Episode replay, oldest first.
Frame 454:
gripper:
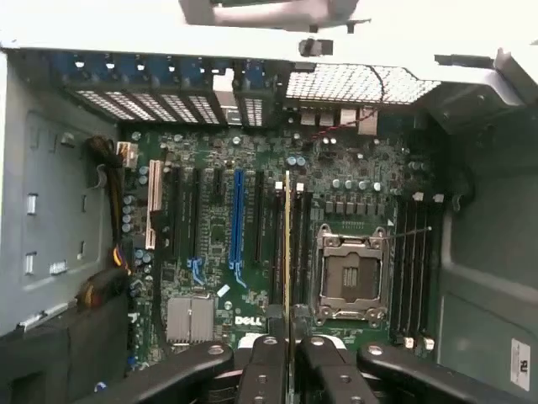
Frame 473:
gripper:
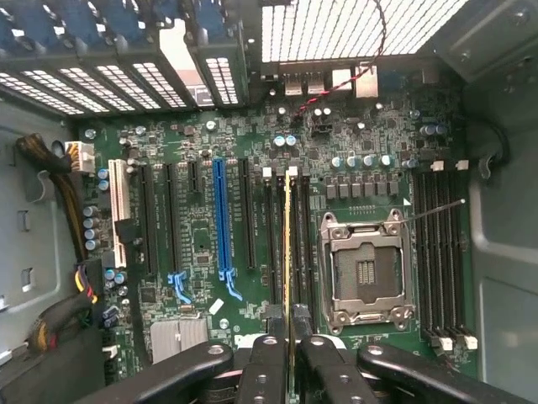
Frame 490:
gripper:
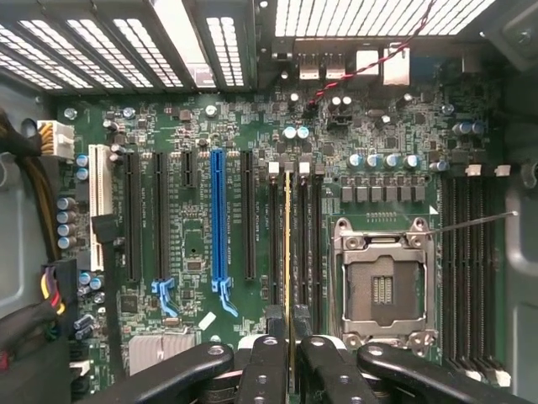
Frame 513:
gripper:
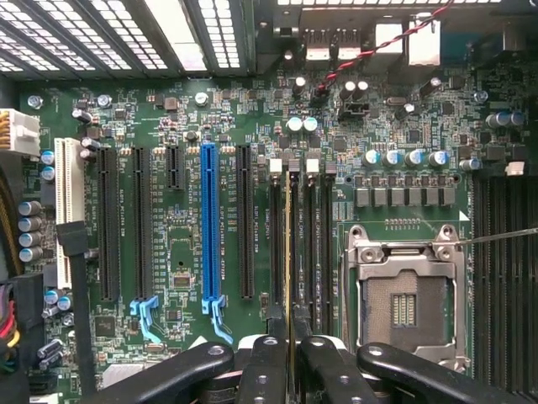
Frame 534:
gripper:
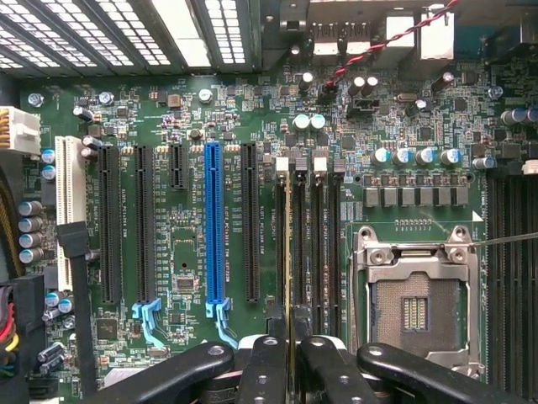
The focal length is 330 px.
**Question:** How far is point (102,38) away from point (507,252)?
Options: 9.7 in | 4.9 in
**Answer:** 9.7 in

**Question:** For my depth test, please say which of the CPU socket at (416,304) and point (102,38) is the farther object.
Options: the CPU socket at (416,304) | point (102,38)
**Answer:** the CPU socket at (416,304)

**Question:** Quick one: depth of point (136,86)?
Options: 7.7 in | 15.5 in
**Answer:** 7.7 in

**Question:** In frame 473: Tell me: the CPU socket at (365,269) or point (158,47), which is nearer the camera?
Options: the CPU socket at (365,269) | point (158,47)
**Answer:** point (158,47)

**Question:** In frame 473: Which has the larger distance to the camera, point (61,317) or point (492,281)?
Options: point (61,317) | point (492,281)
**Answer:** point (492,281)

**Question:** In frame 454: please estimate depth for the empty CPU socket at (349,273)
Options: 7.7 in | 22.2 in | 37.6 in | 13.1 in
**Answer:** 13.1 in

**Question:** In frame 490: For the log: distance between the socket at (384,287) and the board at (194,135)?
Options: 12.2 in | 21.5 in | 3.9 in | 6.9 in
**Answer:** 6.9 in

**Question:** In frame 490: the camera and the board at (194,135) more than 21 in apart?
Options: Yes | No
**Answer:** No

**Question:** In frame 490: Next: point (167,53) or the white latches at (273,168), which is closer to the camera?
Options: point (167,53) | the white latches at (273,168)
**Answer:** point (167,53)

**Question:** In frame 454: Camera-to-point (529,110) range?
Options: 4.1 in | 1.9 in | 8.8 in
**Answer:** 8.8 in

